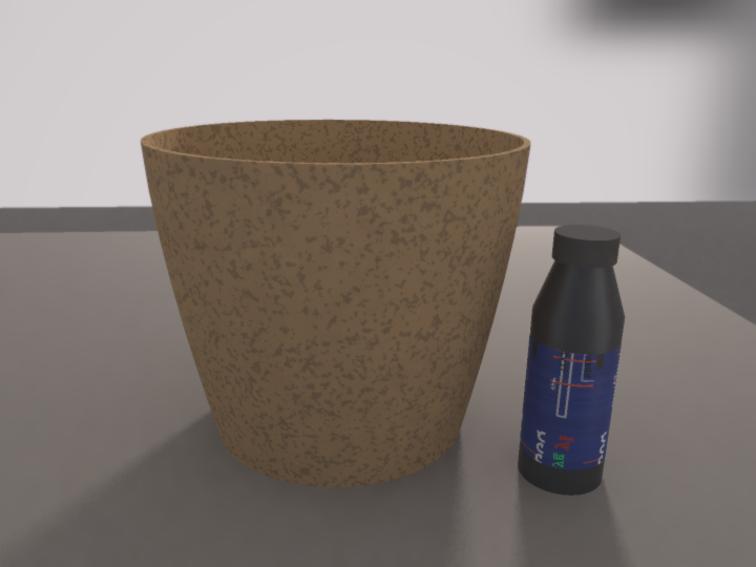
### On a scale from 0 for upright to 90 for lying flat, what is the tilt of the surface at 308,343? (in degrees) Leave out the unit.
10

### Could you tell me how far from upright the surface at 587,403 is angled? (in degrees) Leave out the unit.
0

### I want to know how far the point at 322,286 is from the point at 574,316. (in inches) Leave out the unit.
5

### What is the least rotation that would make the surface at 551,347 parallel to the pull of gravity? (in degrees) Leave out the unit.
1

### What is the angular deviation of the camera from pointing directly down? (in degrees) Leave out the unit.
71

